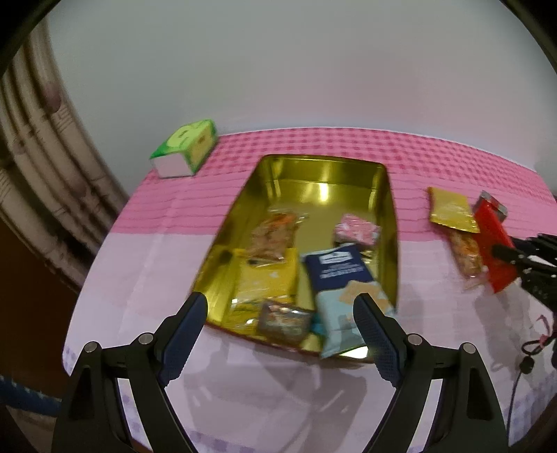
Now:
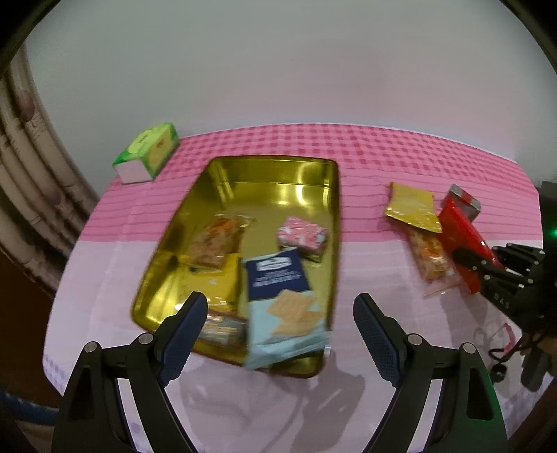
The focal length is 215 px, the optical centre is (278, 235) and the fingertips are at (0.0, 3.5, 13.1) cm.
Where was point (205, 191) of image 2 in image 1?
[256, 188]
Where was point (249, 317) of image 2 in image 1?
[320, 307]
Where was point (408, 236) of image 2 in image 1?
[448, 236]
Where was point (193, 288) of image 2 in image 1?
[251, 281]
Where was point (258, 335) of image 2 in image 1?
[333, 322]
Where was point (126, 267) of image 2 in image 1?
[168, 260]
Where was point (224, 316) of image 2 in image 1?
[288, 307]
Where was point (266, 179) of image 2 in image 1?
[316, 178]
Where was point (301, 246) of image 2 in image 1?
[358, 242]
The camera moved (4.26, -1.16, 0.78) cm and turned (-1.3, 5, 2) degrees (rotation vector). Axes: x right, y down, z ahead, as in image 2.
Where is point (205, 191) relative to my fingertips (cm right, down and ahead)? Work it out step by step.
In image 1: (256, 188)
Lens distortion: too large to triangulate
Depth by eye ≈ 27.4 cm
Right of the camera ≈ -9.9 cm
Down from the camera ≈ -5.9 cm
From the fingertips = (right, down, depth) - fingertips = (-9.9, -5.9, 27.4) - (0.0, 3.5, 13.1) = (-9.9, -9.4, 14.3) cm
Would closing now pinch that exact spot? no
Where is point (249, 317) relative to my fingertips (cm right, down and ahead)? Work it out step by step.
In image 1: (320, 307)
Lens distortion: too large to triangulate
Depth by eye ≈ 15.0 cm
Right of the camera ≈ -2.2 cm
Down from the camera ≈ 6.1 cm
From the fingertips = (right, down, depth) - fingertips = (-2.2, 6.1, 15.0) - (0.0, 3.5, 13.1) = (-2.2, 2.6, 1.9) cm
Would closing now pinch that exact spot? no
